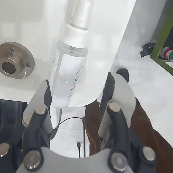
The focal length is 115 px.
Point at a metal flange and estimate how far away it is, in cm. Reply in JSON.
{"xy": [13, 60], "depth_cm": 14.7}
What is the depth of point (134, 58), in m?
0.812
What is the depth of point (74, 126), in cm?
126.7
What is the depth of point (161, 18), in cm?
66.8
